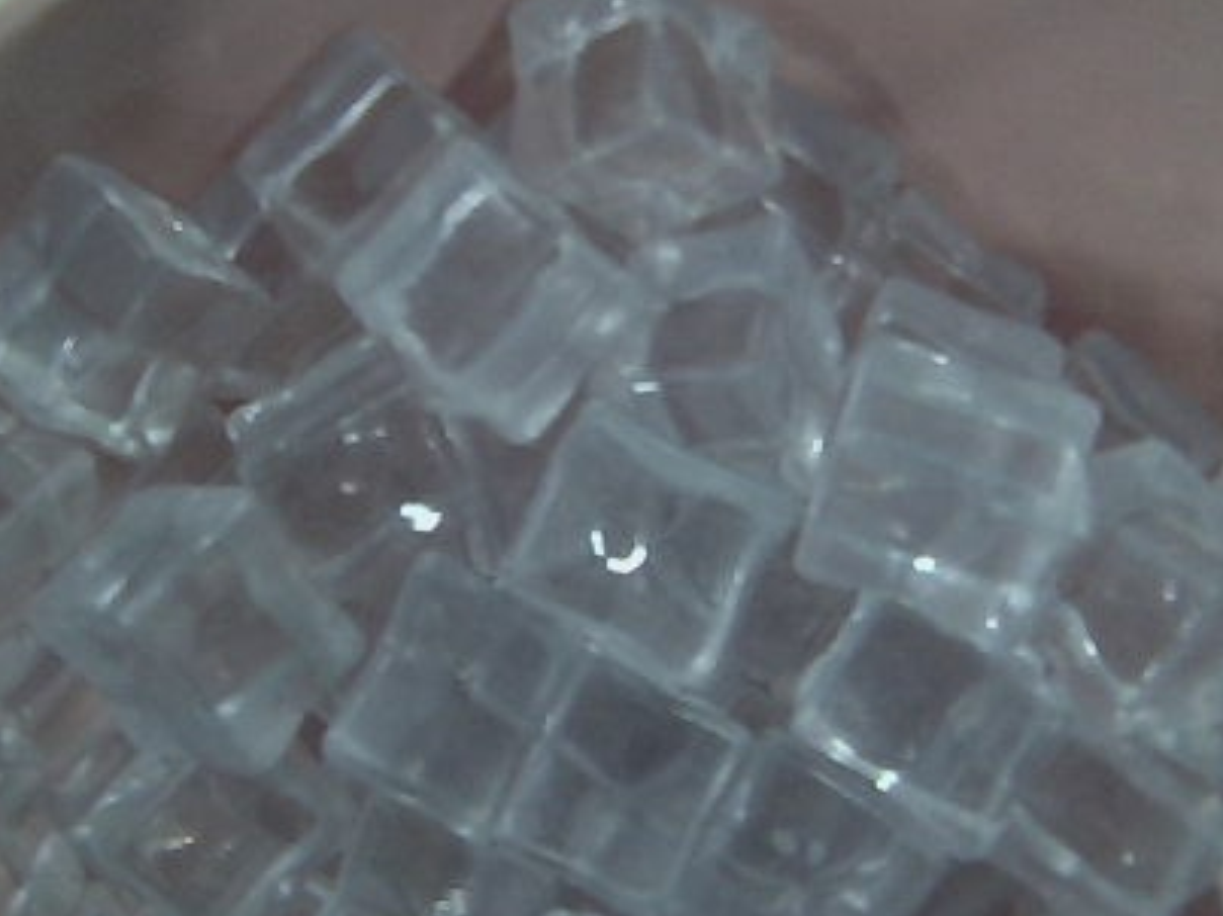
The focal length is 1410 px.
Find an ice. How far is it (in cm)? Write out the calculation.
Location: (92, 316)
Edges: (25, 410), (180, 212)
Size in pixels = √((180 − 25)² + (410 − 212)²) = 251 px
Real size ≈ 2.6 cm
Depth = focal length × real size / size in pixels = 1410 × 2.6 / 251 = 14.6 cm
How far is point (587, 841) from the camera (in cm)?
14.9
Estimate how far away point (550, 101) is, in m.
0.151
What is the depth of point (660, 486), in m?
0.147
